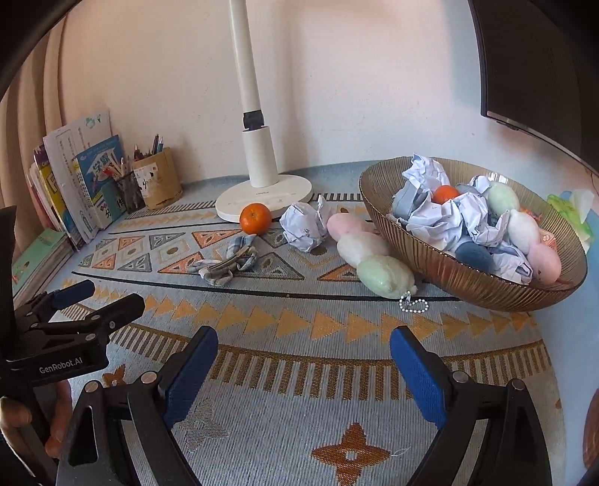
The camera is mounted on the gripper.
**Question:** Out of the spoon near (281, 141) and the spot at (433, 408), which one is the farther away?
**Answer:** No spoon in view, so I can't say.

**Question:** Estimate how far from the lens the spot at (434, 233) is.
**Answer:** 161 millimetres

